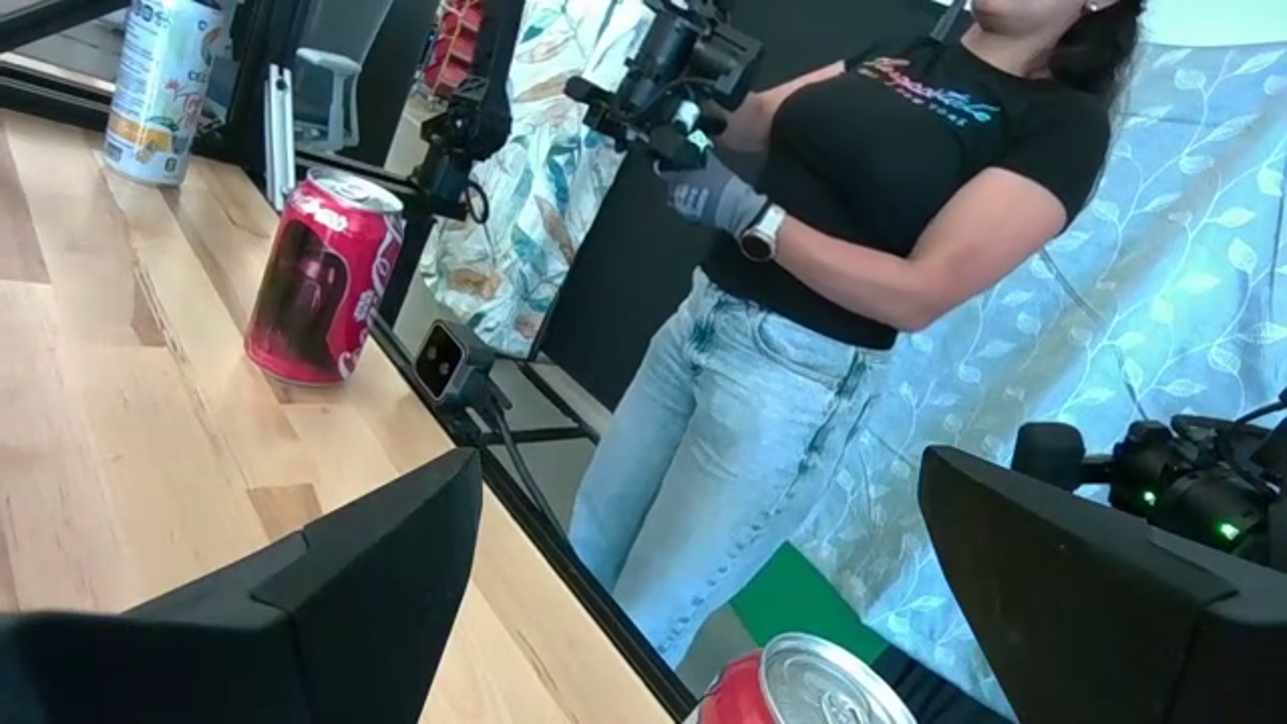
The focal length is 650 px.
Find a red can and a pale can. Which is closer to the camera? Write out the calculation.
Red can: at (336, 244), depth ≈ 36.9 cm
Pale can: at (163, 123), depth ≈ 52.8 cm
Comparison: 36.9 < 52.8
Closer to the camera: red can
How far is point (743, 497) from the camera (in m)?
0.807
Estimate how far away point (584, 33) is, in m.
2.111
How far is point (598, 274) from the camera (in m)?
2.388
